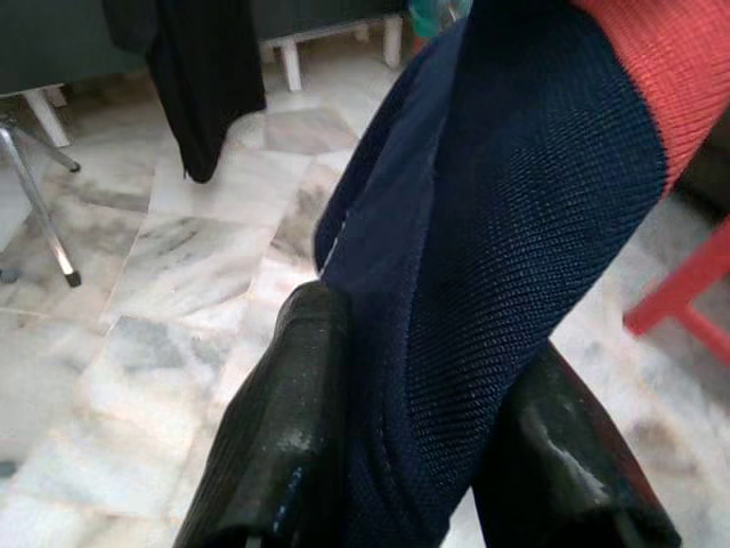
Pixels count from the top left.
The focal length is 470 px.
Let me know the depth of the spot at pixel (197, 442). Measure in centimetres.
Roughly 80.0 centimetres.

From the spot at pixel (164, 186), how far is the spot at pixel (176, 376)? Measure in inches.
About 23.2 inches.

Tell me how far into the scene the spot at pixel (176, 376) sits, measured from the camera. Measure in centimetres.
The camera is 87.7 centimetres from the spot at pixel (176, 376).

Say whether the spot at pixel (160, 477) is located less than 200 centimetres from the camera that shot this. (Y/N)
Y

